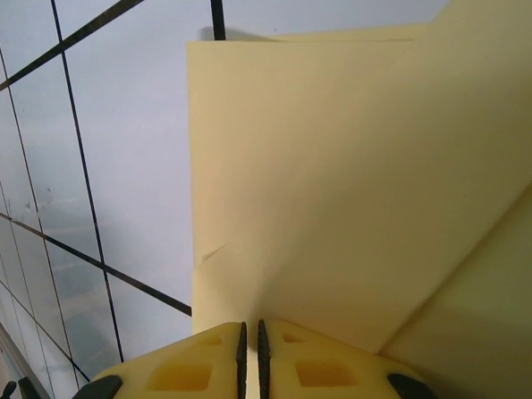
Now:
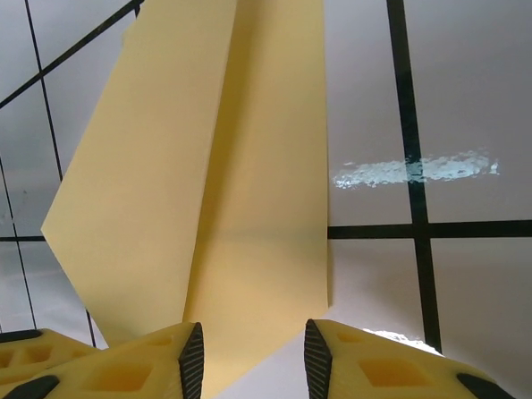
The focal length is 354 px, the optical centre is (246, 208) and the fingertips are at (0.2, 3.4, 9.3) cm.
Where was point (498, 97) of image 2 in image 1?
out of view
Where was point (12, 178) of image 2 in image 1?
[34, 170]
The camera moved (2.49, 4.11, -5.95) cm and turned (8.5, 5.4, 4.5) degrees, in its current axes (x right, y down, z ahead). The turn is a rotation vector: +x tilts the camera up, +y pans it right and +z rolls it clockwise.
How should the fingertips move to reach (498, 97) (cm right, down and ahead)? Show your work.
In image 1: out of view, so can't triangulate
Estimated depth ~ 7.8 cm
Right of the camera = (x - centre x) * depth / focal length = (498 - 246) * 7.8 / 354 = 5.6 cm
Down from the camera = (y - centre y) * depth / focal length = (97 - 208) * 7.8 / 354 = -2.4 cm
Offset = (right, down, depth) - fingertips = (5.6, -2.4, 7.8) - (0.2, 3.4, 9.3) = (5.4, -5.8, -1.5) cm
Between the fingers? no
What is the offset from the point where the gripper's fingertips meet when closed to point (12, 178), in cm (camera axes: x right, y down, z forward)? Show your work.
In image 1: (34, 170)
Lens distortion: small
Corrected for the turn = (34, 170) rotated by (-8.5, -5.4, -4.5) degrees = (-14, 241)
Disparity in y = 241 - 178 = 63 px
Pixels from centre = 241 - 208 = 33 px
Depth = (focal length * move down - pixels from centre * move ahead) / disparity = (354 * 4.11 - 33 * (-5.95)) / 63 = (1454.94 - (-196.35)) / 63 = 1651.29 / 63 = 26.2 cm
Right of the camera ~ -17.6 cm
Down from the camera ~ -2.3 cm
Offset = (right, down, depth) - fingertips = (-17.6, -2.3, 26.2) - (0.2, 3.4, 9.3) = (-17.8, -5.7, 16.9) cm
Between the fingers? no
